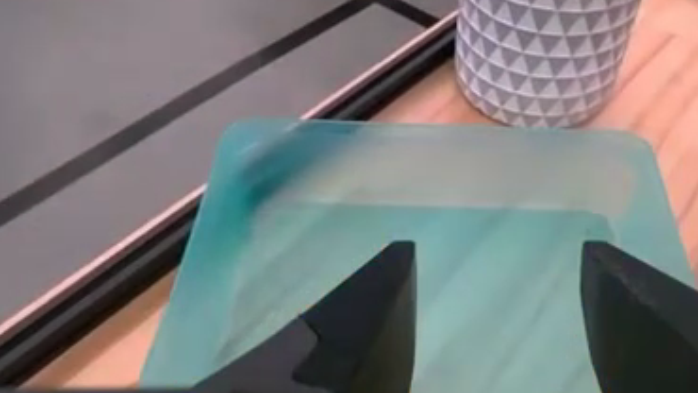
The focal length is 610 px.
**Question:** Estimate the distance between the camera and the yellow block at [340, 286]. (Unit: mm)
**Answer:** This photo doesn't show any yellow block.

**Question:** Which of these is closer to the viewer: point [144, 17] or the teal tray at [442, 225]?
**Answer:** The teal tray at [442, 225].

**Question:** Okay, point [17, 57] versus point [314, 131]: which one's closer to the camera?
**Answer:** Point [314, 131].

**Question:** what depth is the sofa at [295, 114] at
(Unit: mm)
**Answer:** This photo doesn't show any sofa.

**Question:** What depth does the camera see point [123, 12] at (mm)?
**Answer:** 2150 millimeters.

